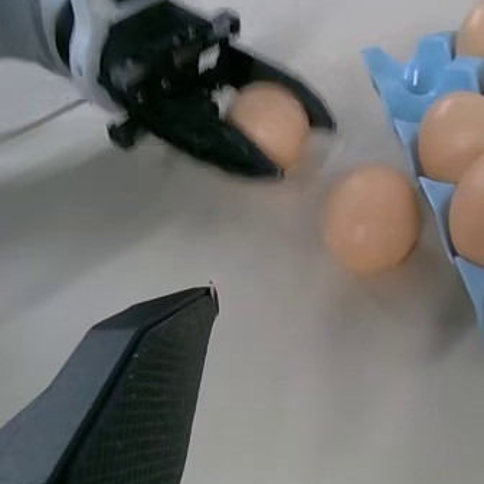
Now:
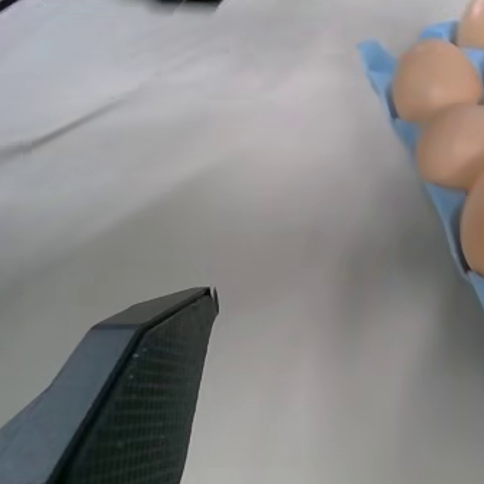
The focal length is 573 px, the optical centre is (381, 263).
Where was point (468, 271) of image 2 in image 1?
[456, 256]
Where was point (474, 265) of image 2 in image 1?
[461, 251]
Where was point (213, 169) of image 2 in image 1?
hidden
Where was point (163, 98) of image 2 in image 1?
hidden
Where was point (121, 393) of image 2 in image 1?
on the gripper
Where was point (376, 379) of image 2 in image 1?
[370, 361]
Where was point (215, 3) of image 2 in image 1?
moved
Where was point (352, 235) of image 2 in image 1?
hidden
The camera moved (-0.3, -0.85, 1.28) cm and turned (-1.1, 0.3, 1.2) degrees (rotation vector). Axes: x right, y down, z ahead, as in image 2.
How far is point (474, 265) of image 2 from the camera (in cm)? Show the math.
Same point in image 1: (461, 251)
Lens distortion: small
Corrected for the turn = (461, 251) rotated by (1.1, -0.3, -1.2) degrees = (458, 238)
Disparity in y = 238 - 265 = -27 px
Pixels from centre = 238 - 263 = -25 px
Depth = (focal length * move down - pixels from centre * move ahead) / disparity = (573 * (-0.85) - (-25) * 1.28) / (-27) = (-487.05 - (-32)) / (-27) = -455.05 / (-27) = 16.9 cm
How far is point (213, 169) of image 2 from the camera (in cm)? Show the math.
Same point in image 1: hidden, so can't triangulate
Depth: about 30.0 cm
